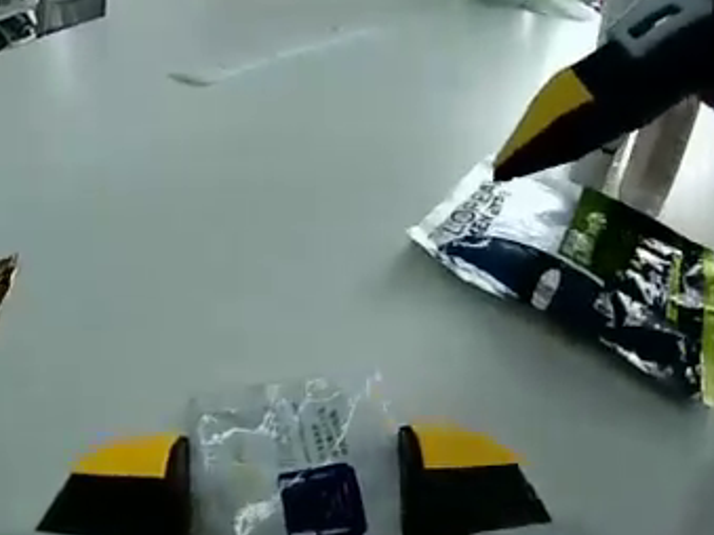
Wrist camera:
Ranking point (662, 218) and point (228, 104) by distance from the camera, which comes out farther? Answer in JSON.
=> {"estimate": "point (228, 104)"}
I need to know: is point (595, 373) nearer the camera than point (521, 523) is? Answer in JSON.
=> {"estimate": false}
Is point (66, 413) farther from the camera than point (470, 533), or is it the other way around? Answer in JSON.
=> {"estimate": "point (66, 413)"}
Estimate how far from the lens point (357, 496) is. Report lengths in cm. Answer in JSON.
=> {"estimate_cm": 10.9}
